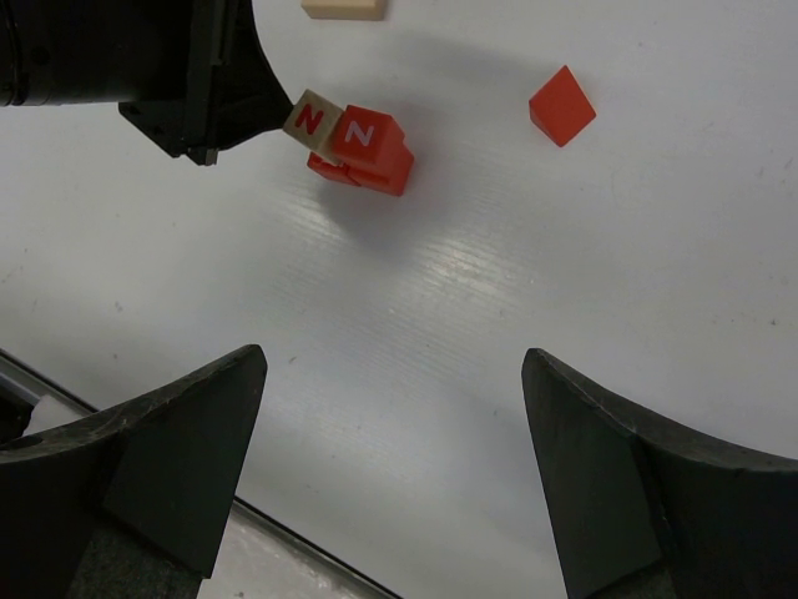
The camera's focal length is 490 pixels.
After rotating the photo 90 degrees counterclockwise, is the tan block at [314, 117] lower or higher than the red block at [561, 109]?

lower

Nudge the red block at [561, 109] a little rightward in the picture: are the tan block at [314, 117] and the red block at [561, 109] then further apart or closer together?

further apart

